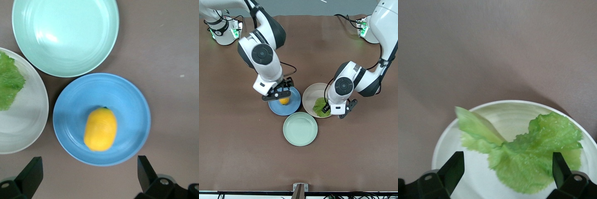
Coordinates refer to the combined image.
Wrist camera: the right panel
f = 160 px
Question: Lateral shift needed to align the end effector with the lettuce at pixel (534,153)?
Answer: My estimate is 1.0 inches right.

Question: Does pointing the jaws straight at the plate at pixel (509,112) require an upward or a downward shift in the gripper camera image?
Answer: It's up.

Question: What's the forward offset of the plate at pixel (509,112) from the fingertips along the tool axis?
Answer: Roughly 1.4 inches.

